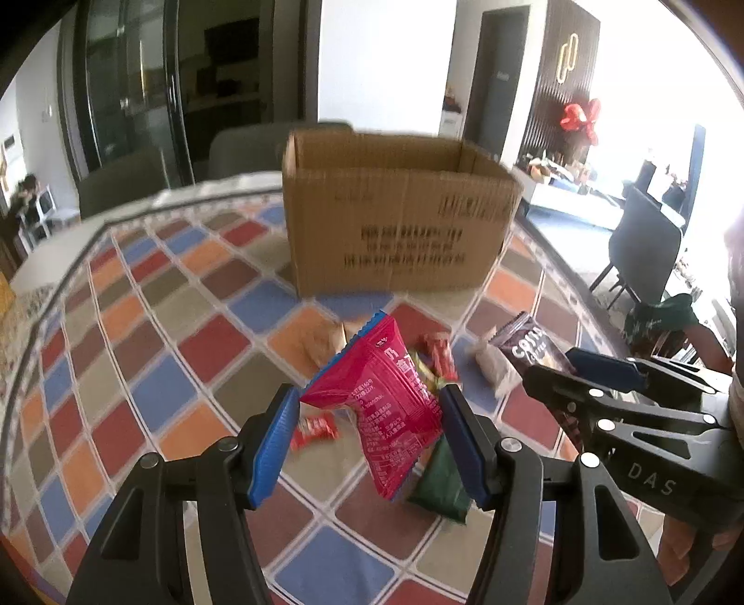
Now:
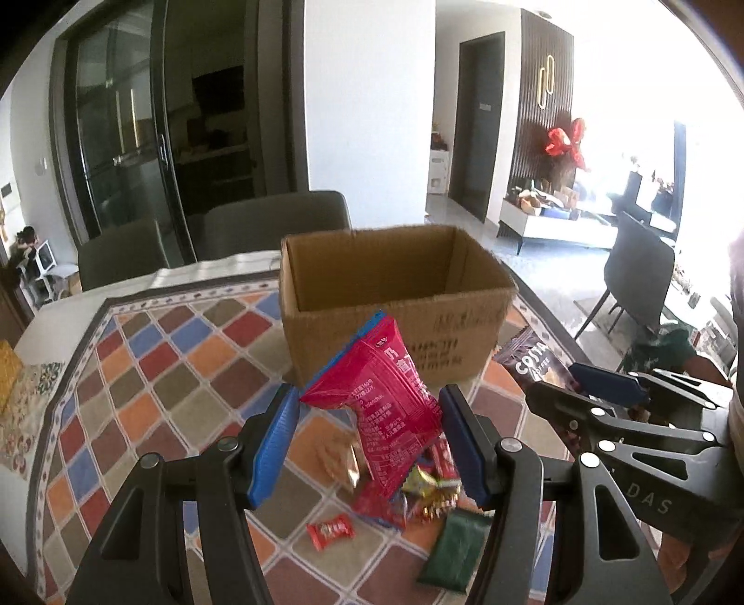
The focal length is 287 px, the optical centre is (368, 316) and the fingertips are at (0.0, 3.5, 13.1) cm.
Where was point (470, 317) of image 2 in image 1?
[476, 206]
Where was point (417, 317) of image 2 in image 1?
[422, 194]
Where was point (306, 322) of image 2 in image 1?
[308, 181]
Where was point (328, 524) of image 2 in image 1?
[307, 419]
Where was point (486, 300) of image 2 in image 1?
[493, 191]
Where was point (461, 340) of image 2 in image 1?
[465, 232]
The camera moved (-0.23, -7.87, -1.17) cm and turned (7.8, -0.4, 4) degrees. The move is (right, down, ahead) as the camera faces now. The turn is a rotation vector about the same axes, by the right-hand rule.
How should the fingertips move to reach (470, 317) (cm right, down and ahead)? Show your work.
In image 1: (476, 206)
Lens distortion: too large to triangulate
Depth by eye ≈ 26.8 cm
Right of the camera ≈ 10.0 cm
Down from the camera ≈ 0.1 cm
From the fingertips = (right, down, depth) - fingertips = (10.0, 0.1, 26.8) - (0.0, 3.5, 13.1) = (10.0, -3.4, 13.7) cm
Between the fingers? no
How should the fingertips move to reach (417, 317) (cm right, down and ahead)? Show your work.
In image 1: (422, 194)
Lens distortion: too large to triangulate
Depth by eye ≈ 25.3 cm
Right of the camera = (x - centre x) · depth / focal length = (417 - 368) · 25.3 / 287 = 4.3 cm
Down from the camera = (y - centre y) · depth / focal length = (317 - 316) · 25.3 / 287 = 0.1 cm
From the fingertips = (right, down, depth) - fingertips = (4.3, 0.1, 25.3) - (0.0, 3.5, 13.1) = (4.3, -3.4, 12.2) cm
Between the fingers? no
